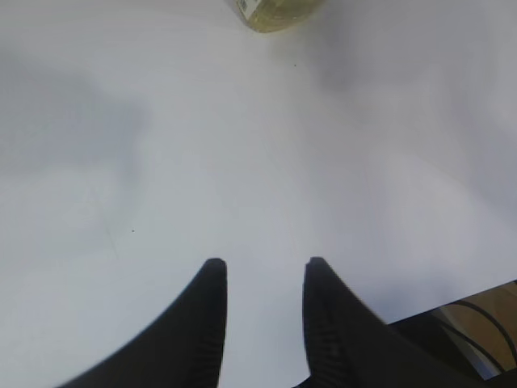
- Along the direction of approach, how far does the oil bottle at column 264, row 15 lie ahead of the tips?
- 0.191 meters
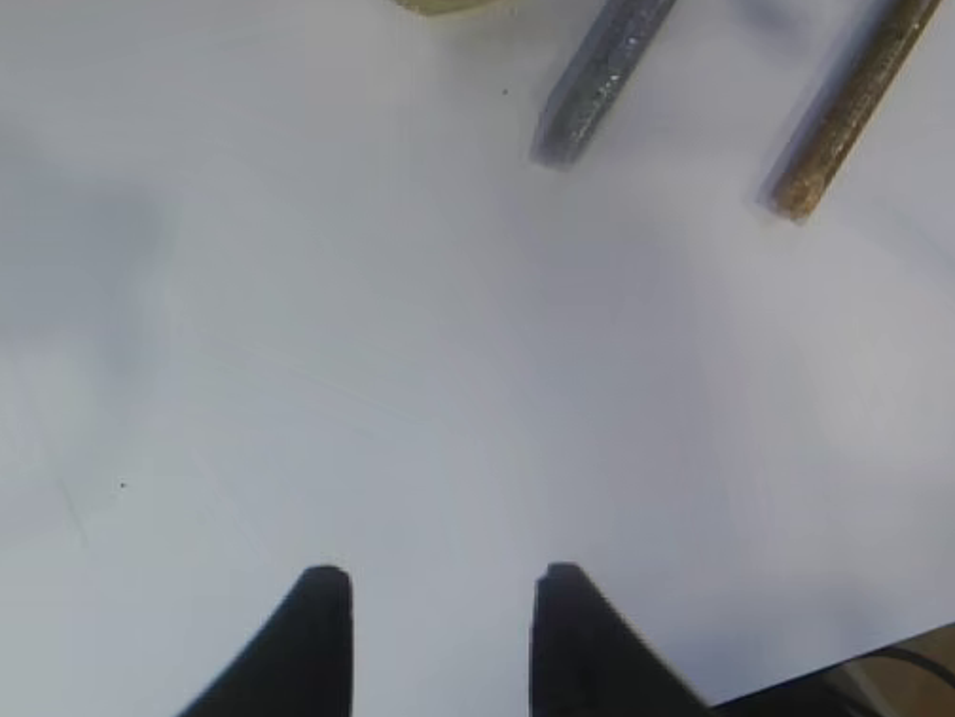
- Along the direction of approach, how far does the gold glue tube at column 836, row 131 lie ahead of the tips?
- 0.235 meters
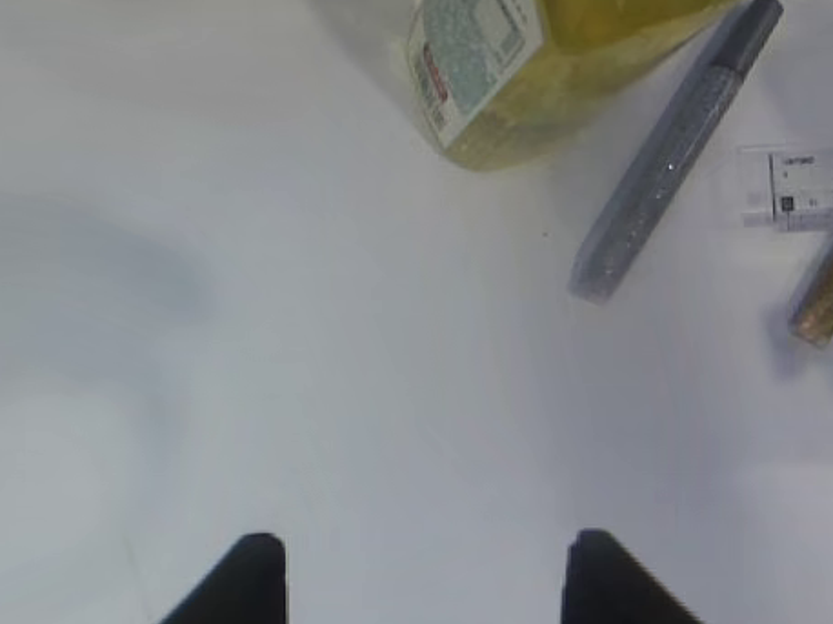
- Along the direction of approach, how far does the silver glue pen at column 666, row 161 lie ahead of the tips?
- 0.229 meters
